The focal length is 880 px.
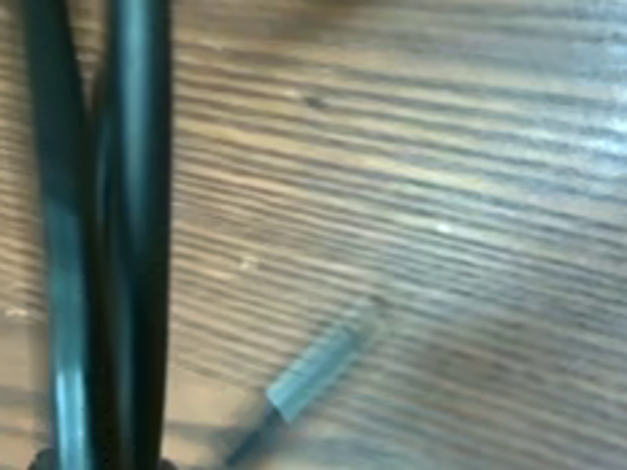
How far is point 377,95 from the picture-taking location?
0.606 feet

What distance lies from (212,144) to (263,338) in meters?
0.045

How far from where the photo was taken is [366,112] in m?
0.186

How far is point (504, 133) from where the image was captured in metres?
0.176

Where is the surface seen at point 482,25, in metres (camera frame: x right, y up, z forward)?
(0.031, 0.041, 0.177)

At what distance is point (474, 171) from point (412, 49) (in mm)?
27

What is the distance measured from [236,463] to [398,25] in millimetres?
101

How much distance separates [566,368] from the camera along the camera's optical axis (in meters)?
0.175

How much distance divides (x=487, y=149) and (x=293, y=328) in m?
0.054

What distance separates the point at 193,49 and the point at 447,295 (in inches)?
3.06

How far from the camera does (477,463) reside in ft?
0.594

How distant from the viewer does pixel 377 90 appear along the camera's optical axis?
185mm

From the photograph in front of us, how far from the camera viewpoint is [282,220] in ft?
0.633

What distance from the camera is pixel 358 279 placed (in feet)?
0.616

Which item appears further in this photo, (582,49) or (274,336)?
(274,336)

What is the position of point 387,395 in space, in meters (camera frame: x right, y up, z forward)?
(0.014, -0.032, 0.186)

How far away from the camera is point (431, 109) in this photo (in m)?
0.181

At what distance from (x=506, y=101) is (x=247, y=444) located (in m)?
0.091

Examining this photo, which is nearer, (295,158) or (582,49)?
(582,49)

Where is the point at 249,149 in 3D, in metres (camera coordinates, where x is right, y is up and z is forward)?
(-0.015, 0.019, 0.195)
